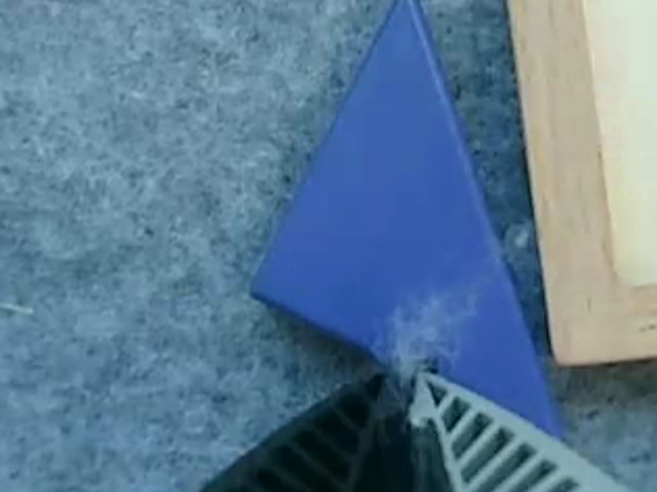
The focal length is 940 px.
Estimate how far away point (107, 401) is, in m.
0.13
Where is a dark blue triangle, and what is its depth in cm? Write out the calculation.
Location: (397, 219)
Opposite edges: (253, 285), (487, 208)
Apparent size = √((487 - 253)² + (285 - 208)²) = 246 px
Physical size ≈ 3.2 cm
Depth = focal length · physical size / apparent size = 940 · 3.2 / 246 = 12.2 cm
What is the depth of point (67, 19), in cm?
13.5
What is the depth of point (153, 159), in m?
0.13
